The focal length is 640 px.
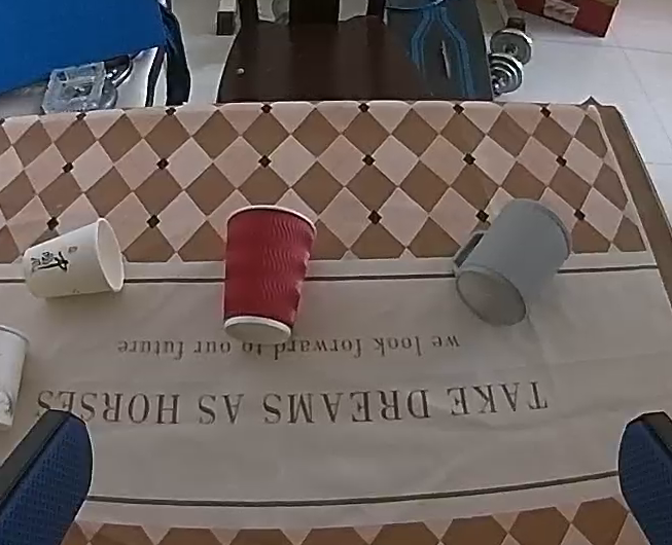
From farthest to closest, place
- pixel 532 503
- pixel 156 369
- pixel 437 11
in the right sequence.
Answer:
1. pixel 437 11
2. pixel 156 369
3. pixel 532 503

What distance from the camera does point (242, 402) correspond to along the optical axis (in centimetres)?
57.1

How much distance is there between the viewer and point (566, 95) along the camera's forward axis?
1.89m

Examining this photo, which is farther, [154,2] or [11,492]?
[154,2]

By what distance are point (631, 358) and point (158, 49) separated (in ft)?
3.71

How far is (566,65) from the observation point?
1984mm

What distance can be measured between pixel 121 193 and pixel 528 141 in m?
0.50

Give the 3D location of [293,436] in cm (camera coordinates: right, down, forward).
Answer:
(-3.8, 14.7, 55.5)

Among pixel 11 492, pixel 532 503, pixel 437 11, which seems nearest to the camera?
pixel 11 492

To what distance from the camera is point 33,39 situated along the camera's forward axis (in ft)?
3.77

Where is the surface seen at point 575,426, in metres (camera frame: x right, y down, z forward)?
(0.227, 0.149, 0.564)

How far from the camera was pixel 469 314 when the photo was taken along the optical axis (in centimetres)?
62.8

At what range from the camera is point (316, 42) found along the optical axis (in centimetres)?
139.5

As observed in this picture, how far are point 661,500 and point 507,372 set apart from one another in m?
0.52

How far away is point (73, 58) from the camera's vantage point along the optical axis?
3.930 ft

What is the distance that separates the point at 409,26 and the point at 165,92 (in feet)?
2.54

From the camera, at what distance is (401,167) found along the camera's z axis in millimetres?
730

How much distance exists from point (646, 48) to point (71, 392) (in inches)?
90.09

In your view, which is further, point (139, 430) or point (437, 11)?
point (437, 11)

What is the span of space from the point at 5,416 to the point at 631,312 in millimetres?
636

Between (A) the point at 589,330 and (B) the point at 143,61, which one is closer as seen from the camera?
(A) the point at 589,330

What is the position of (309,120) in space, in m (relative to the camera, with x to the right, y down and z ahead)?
(-0.033, -0.186, 0.764)

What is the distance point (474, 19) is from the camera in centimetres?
184.6
